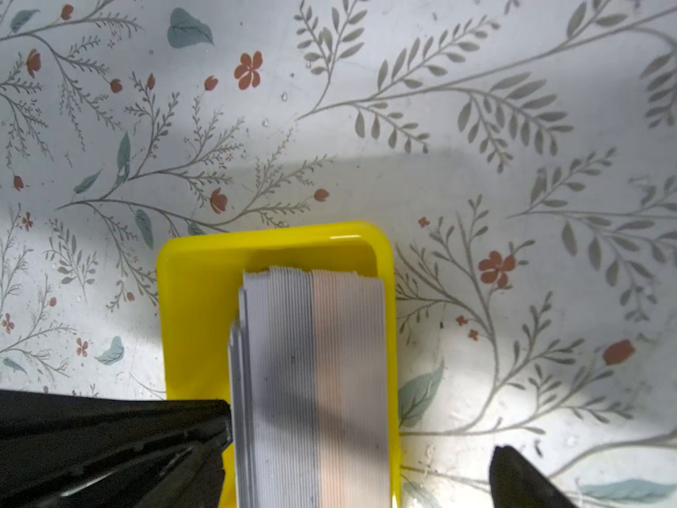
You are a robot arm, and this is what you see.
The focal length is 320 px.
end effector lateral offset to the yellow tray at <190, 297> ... 6.5 cm left
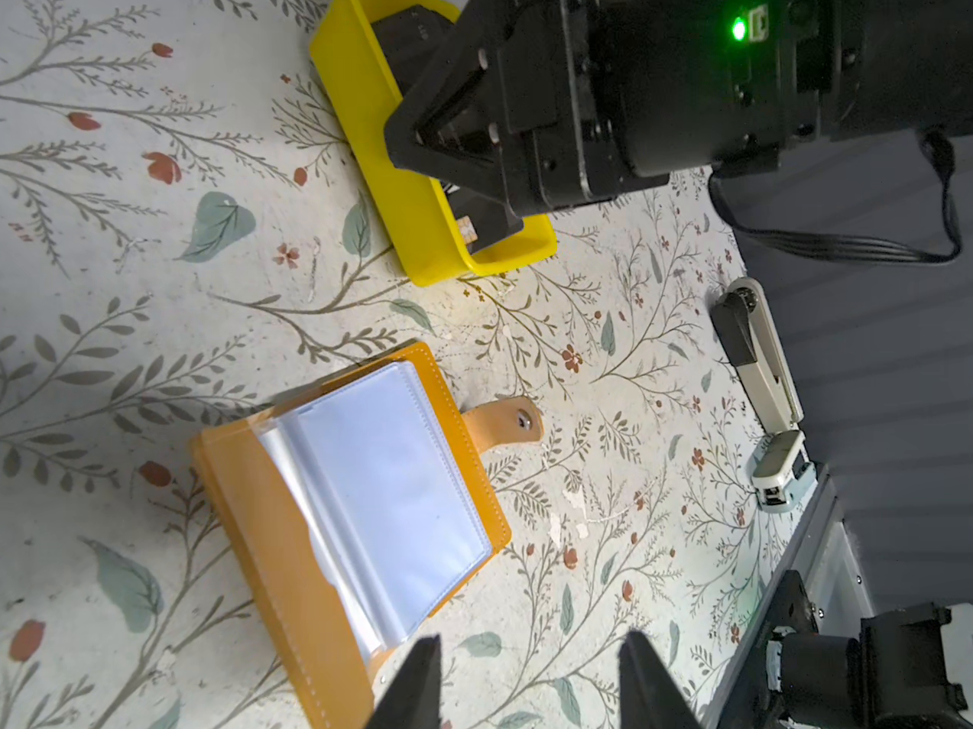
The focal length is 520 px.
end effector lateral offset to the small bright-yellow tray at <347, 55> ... 7.4 cm left
